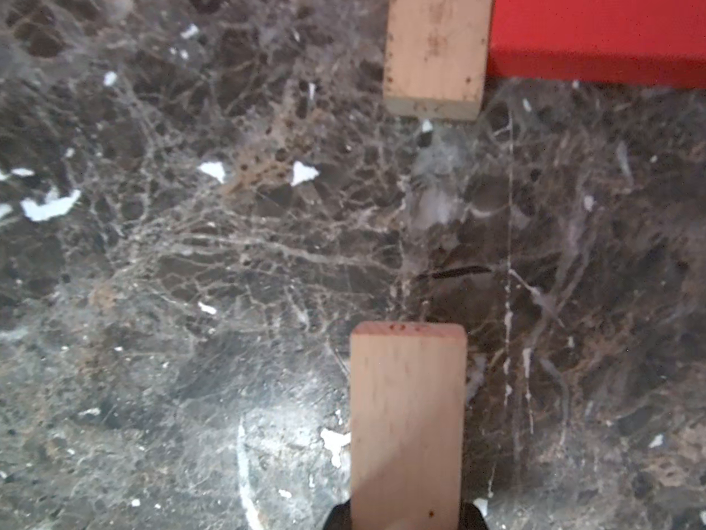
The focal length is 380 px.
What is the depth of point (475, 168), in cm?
10.8
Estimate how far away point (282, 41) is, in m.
0.109
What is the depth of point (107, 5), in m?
0.112
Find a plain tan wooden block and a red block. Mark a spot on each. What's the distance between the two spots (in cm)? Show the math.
Plain tan wooden block: at (410, 359), depth ≈ 7.8 cm
Red block: at (667, 24), depth ≈ 8.6 cm
Gap in the image plane ≈ 9.2 cm
Depth gap = 8.6 − 7.8 = 0.8 cm
Straight-line distance = √(gap in the image plane² + depth gap²) = √(9.2² + 0.8²) = 9.2 cm
